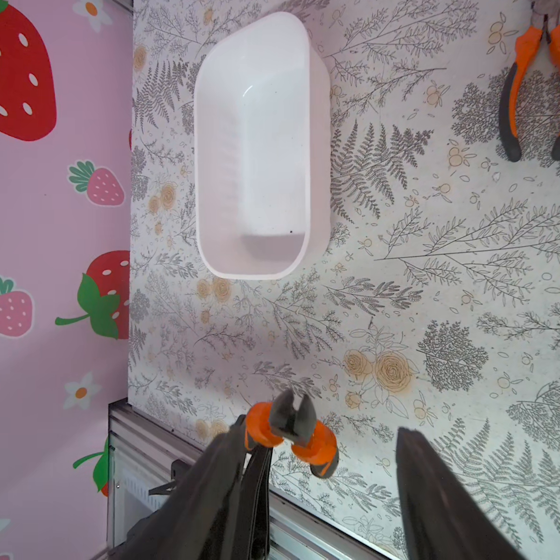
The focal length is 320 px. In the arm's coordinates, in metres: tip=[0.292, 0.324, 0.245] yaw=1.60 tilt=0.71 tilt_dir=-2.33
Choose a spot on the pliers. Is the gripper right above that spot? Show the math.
Pliers: pixel (525, 47)
Where the gripper would land: (446, 336)
Offset right in the picture ≈ 0.062 m
Offset up in the picture ≈ 0.216 m
Picture right, in the arm's axes = (cos(yaw), sin(yaw)) = (cos(1.60), sin(1.60)) = (-0.029, 1.000)
Picture up, in the arm's axes = (-sin(yaw), cos(yaw)) = (-1.000, -0.029)
Move = offset right × picture right + offset up × picture up = 0.062 × (-0.029, 1.000) + 0.216 × (-1.000, -0.029) = (-0.218, 0.056) m
Goal = tip + move = (0.292, 0.324) + (-0.218, 0.056) = (0.074, 0.380) m
Length of the move = √((-0.218)² + 0.056²) = 0.225 m
Lined up (within 0.02 m)? 0.225 ≥ 0.02, so no
